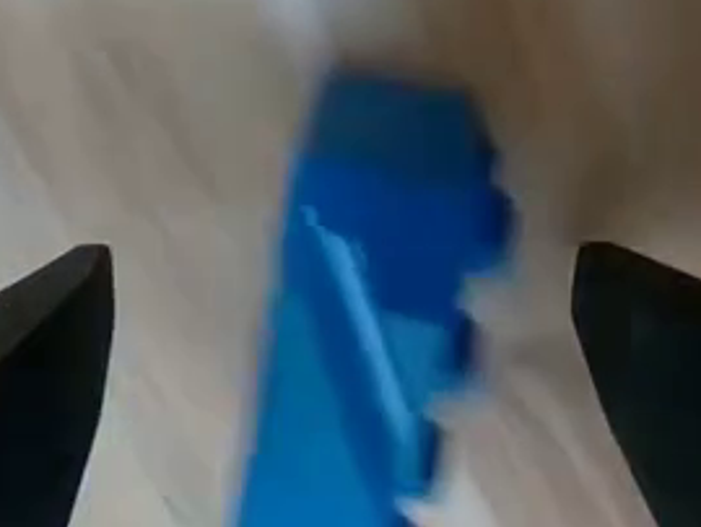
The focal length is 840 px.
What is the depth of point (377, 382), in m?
0.103
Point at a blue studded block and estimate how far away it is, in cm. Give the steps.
Location: (375, 325)
Opposite edges: (269, 331), (471, 365)
Apparent span = √((471 − 269)² + (365 − 331)²) = 205 px
Physical span ≈ 2.5 cm
Distance = focal length × physical span / apparent span = 840 × 2.5 / 205 = 10.2 cm
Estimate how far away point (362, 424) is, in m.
0.105
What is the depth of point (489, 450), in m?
0.130
